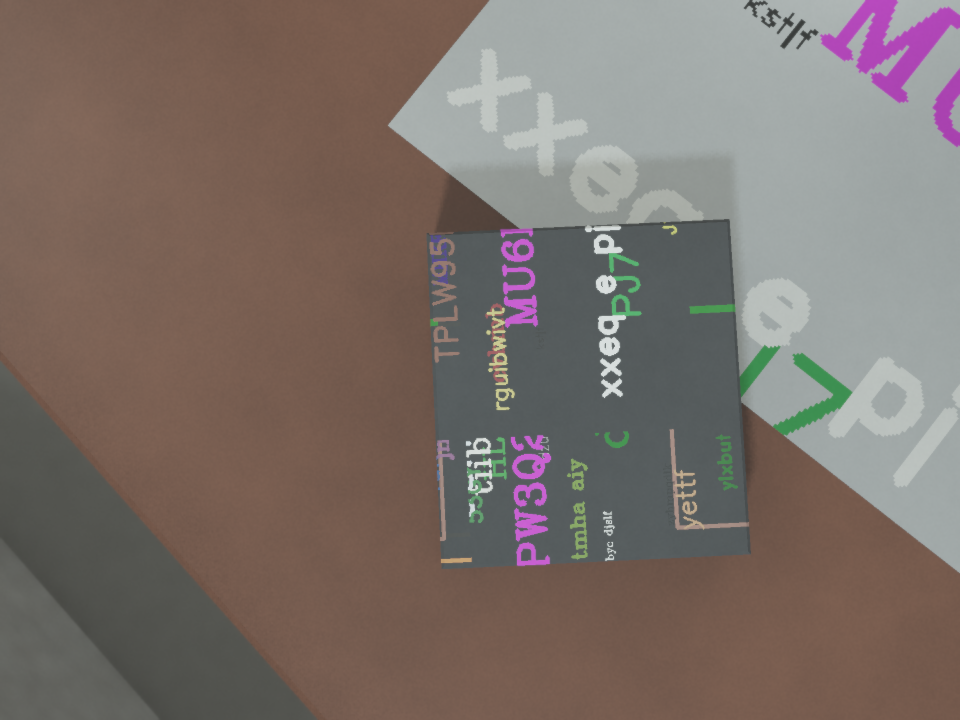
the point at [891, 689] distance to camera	0.386 m.
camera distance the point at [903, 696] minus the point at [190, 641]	-0.912 m.
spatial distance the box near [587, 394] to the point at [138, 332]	0.119 m.
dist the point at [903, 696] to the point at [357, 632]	0.139 m.
